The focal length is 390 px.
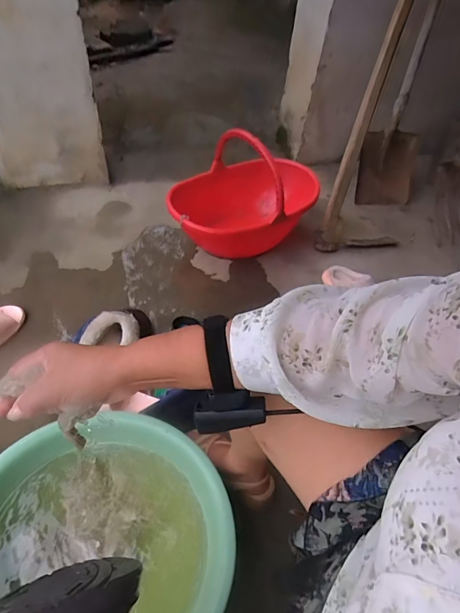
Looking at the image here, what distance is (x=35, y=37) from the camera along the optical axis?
1.119m

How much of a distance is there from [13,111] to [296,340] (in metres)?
1.342

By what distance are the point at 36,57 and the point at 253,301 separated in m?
0.929

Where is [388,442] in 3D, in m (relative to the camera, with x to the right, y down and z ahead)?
(0.170, 0.149, 0.406)

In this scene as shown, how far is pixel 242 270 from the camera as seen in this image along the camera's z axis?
1305mm

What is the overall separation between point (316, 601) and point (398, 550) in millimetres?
191

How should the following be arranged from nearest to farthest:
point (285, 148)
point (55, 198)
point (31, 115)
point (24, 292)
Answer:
1. point (24, 292)
2. point (31, 115)
3. point (55, 198)
4. point (285, 148)

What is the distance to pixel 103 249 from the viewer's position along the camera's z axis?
4.354 ft

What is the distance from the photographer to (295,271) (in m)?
1.347

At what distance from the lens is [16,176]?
56.48 inches

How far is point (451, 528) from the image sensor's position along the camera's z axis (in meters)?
0.203

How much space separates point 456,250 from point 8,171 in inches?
65.83

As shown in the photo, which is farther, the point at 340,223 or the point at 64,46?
the point at 340,223

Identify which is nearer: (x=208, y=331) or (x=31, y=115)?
(x=208, y=331)

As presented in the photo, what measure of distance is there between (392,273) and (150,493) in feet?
3.855

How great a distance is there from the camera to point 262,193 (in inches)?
55.50

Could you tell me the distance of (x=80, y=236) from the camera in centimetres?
133.1

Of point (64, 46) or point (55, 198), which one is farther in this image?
point (55, 198)

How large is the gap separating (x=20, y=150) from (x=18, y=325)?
2.228 feet

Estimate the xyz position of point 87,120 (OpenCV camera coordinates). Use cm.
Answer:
(-47.8, -60.7, 135.0)

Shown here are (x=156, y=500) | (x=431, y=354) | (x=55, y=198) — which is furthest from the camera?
(x=55, y=198)

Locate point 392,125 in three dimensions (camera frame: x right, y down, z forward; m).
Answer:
(0.617, -0.678, 1.598)

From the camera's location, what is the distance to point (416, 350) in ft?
0.882
